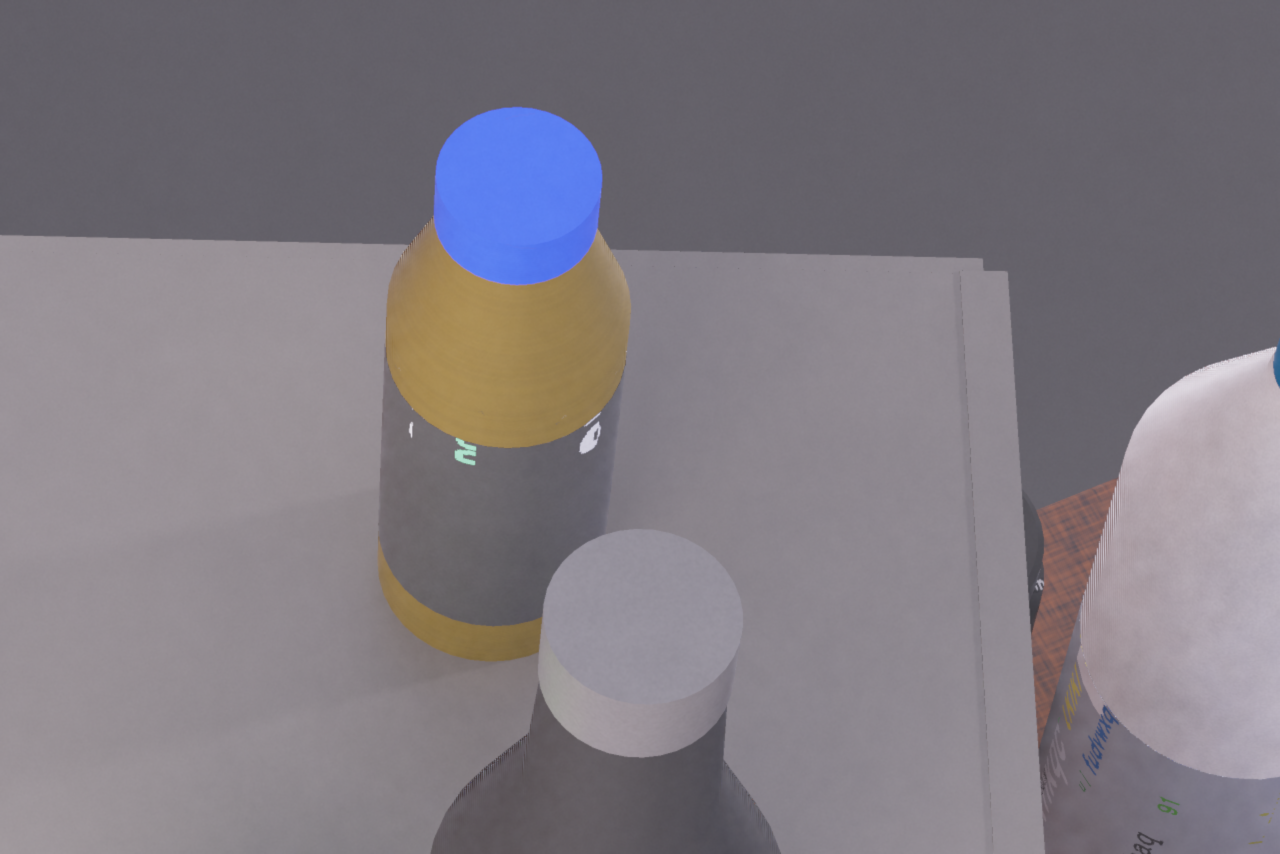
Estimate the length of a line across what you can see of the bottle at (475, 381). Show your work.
True span ≈ 4.5 cm
Opposite edges: (384, 374), (621, 394)
Apparent span = √((621 − 384)² + (394 − 374)²) = 238 px
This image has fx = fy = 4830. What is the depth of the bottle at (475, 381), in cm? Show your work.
Depth = focal length × true span / apparent span = 4830 × 4.5 / 238 = 91.3 cm
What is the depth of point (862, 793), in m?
0.969
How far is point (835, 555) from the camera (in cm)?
99.7
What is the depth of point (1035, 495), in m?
2.250
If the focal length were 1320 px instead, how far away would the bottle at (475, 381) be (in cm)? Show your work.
Depth = focal length × true span / apparent span = 1320 × 4.5 / 238 = 25.0 cm
